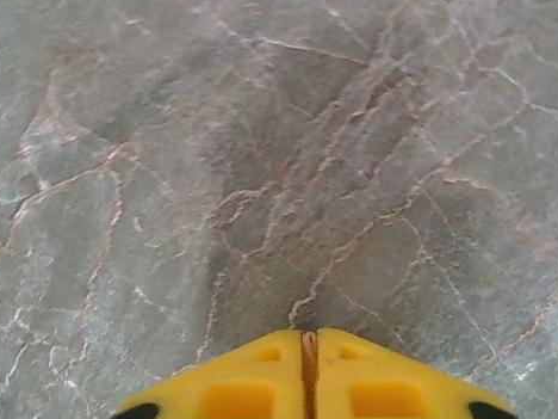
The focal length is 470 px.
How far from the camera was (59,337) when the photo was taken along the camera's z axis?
103 millimetres

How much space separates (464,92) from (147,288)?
0.238 feet

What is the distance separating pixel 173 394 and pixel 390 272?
0.045 meters

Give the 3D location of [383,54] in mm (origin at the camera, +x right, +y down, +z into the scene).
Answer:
(19, -28, 80)

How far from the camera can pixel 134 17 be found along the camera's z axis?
0.085 meters

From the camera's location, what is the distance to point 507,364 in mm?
92

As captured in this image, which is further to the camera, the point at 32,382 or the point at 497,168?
the point at 32,382

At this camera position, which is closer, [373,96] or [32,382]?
[373,96]

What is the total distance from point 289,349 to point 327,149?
3.6 centimetres

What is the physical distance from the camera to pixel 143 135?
90 millimetres

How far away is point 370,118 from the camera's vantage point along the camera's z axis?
0.084 metres

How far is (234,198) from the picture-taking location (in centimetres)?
9.1

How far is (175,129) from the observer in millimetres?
89

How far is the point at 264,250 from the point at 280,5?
0.150ft

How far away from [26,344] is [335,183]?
0.245ft

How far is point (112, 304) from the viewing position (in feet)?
0.328

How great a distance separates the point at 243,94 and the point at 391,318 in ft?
0.170

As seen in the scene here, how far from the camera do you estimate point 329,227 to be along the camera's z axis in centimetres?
9.0

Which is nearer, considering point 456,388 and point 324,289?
point 456,388

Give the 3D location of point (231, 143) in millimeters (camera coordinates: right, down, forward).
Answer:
(-9, -12, 88)

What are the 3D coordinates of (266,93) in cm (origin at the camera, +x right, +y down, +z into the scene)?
(-0.2, -2.1, 8.5)
